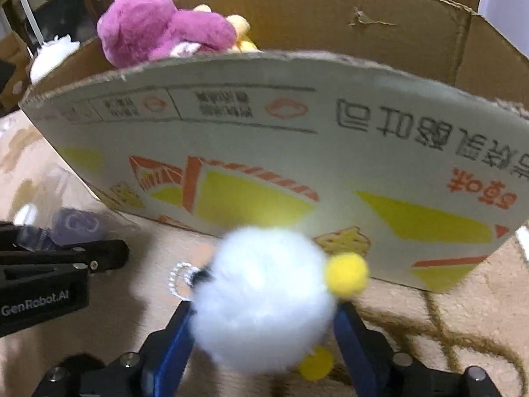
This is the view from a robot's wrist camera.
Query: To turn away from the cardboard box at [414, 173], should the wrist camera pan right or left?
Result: left
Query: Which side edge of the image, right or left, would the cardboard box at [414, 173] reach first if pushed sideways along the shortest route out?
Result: right
